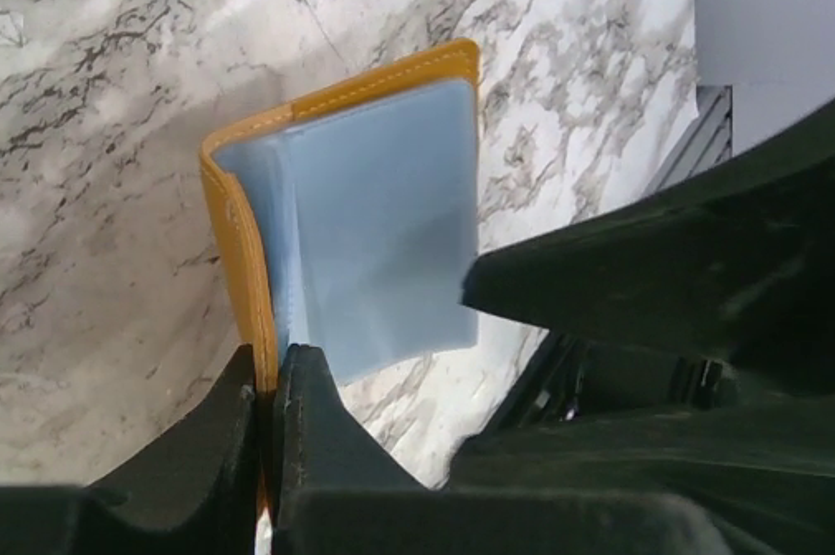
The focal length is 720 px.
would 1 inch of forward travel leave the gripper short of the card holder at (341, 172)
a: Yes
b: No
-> a: Yes
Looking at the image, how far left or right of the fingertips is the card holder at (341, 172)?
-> 0.6 inches to the right
